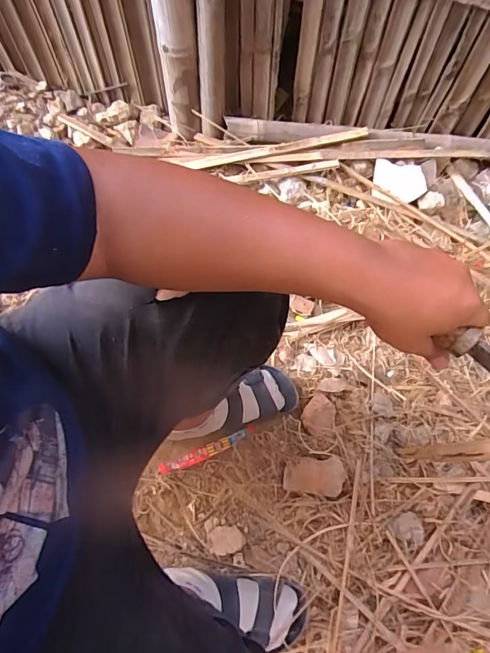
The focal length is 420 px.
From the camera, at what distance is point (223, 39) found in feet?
2.60

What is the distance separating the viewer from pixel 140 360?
42.5cm

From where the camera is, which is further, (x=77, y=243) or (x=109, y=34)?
(x=109, y=34)

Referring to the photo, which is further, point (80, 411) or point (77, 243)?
point (80, 411)

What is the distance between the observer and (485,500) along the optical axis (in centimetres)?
72.6

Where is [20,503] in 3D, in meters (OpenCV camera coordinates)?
(-0.166, 0.131, 0.313)

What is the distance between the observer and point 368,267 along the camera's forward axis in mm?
313

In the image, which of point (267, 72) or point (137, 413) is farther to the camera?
point (267, 72)

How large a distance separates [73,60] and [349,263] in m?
0.90

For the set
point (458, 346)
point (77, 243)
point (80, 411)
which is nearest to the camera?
point (77, 243)

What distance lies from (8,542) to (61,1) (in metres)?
0.93

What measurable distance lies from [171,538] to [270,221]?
0.62 meters

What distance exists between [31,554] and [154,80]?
36.20 inches

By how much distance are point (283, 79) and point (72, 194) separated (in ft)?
2.93

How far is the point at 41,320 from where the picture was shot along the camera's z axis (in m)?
0.44

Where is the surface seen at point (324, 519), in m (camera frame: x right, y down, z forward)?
(0.132, 0.321, 0.700)

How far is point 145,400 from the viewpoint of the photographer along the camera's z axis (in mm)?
435

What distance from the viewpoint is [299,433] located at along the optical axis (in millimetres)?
771

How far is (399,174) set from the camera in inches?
35.39

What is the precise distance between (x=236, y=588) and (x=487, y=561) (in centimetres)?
40.3

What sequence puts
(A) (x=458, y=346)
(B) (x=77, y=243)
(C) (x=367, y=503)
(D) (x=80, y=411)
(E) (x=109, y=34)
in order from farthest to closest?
(E) (x=109, y=34) > (C) (x=367, y=503) > (D) (x=80, y=411) > (A) (x=458, y=346) > (B) (x=77, y=243)

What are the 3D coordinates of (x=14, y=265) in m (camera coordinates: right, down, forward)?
(-0.157, -0.041, 0.286)

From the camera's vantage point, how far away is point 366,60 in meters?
0.82
